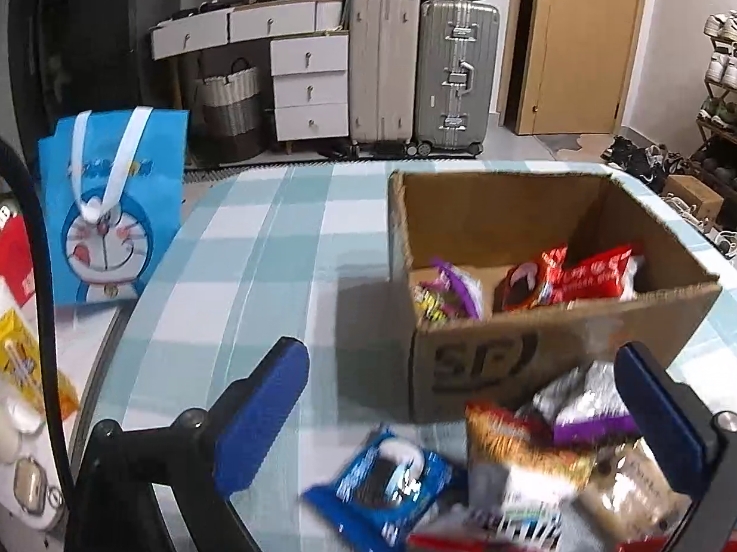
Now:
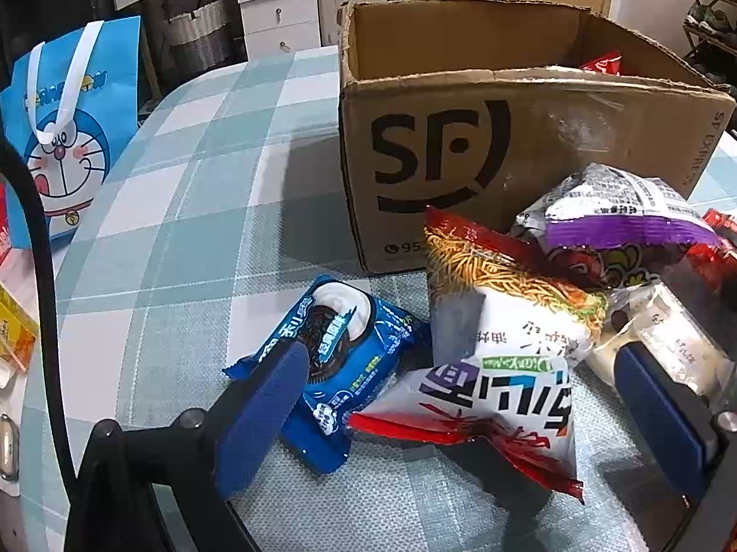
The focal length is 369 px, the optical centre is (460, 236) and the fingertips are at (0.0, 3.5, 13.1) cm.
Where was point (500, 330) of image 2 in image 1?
[518, 493]
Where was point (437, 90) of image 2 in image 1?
[487, 325]
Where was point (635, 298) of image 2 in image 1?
[618, 449]
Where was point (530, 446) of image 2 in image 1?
out of view
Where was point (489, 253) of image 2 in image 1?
[513, 430]
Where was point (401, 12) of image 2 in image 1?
[444, 182]
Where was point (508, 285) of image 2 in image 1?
[525, 459]
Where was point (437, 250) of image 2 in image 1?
[476, 431]
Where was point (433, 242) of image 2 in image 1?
[473, 424]
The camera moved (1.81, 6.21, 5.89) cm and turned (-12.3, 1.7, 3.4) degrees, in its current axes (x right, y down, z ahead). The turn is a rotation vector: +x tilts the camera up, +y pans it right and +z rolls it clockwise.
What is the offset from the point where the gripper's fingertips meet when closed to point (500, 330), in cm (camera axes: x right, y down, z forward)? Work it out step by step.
Same point in image 1: (518, 493)
Lens distortion: too large to triangulate
Depth by eye ≈ 11.9 cm
Right of the camera = (x - centre x) × depth / focal length = (500 - 460) × 11.9 / 369 = 1.3 cm
Down from the camera = (y - centre y) × depth / focal length = (330 - 236) × 11.9 / 369 = 3.0 cm
Offset = (right, down, depth) - fingertips = (1.3, 3.0, 11.9) - (0.0, 3.5, 13.1) = (1.3, -0.5, -1.2) cm
Between the fingers? yes
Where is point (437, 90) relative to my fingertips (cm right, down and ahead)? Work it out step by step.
Same point in image 1: (487, 325)
Lens distortion: too large to triangulate
Depth by eye ≈ 13.1 cm
Right of the camera ≈ -0.9 cm
Down from the camera ≈ -5.5 cm
Offset = (right, down, depth) - fingertips = (-0.9, -5.5, 13.1) - (0.0, 3.5, 13.1) = (-0.9, -9.0, 0.0) cm
Between the fingers? no
